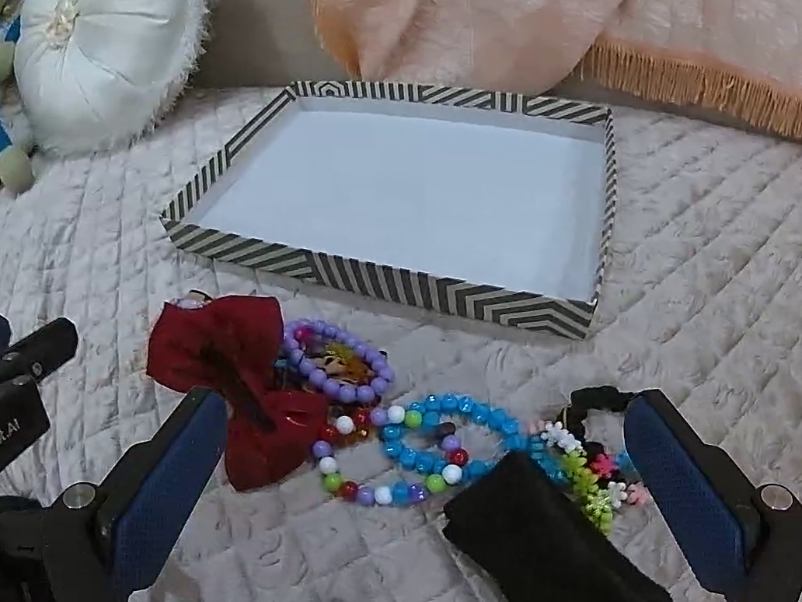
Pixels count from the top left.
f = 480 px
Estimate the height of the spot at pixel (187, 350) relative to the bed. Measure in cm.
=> 5.8 centimetres
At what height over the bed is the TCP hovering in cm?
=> 12.1 centimetres
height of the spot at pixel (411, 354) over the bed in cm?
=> 0.0 centimetres
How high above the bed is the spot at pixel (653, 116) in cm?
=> 0.0 centimetres
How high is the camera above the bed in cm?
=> 23.9 centimetres
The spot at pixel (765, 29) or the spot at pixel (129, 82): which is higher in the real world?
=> the spot at pixel (765, 29)
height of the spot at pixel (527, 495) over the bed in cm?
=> 3.4 centimetres
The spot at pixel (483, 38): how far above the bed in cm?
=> 6.3 centimetres
